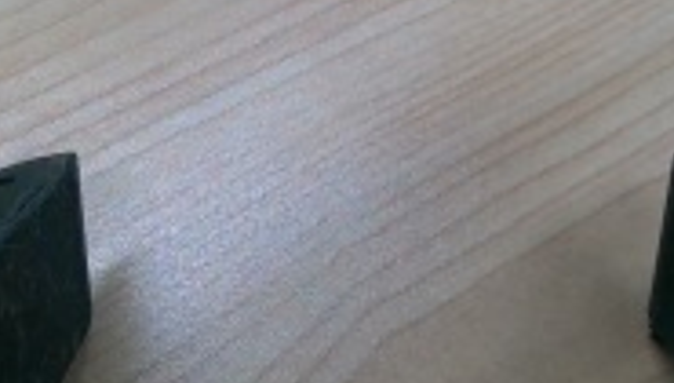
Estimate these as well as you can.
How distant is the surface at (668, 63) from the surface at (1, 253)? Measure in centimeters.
Best guess: 10cm.
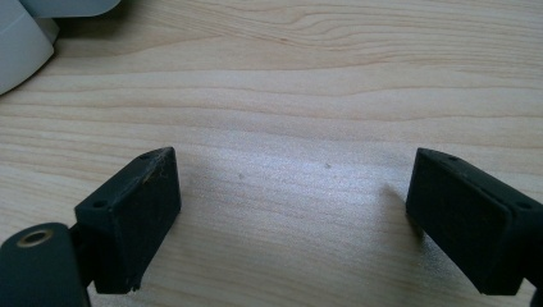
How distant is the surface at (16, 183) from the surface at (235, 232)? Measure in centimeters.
Best guess: 8cm.
